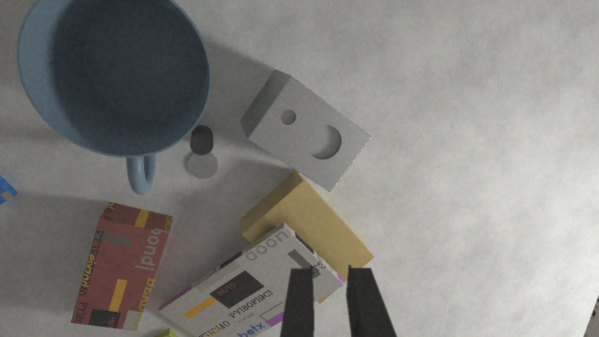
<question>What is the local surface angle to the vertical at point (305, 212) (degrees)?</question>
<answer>90 degrees</answer>
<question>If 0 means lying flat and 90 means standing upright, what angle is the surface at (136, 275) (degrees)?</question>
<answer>0 degrees</answer>
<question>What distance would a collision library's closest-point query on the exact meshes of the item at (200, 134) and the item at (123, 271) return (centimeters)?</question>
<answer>7.1 cm</answer>
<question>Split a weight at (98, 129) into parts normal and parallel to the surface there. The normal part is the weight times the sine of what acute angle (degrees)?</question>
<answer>1 degree</answer>
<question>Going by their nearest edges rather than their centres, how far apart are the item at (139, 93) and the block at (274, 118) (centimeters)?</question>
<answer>3.7 cm</answer>
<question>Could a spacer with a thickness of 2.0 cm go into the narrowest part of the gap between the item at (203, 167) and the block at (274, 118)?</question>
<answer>yes</answer>
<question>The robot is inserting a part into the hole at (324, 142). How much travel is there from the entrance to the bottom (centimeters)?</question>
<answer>0.4 cm</answer>
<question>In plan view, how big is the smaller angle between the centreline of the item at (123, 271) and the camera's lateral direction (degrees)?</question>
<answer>68 degrees</answer>
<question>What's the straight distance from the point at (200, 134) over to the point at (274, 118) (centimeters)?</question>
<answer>6.5 cm</answer>
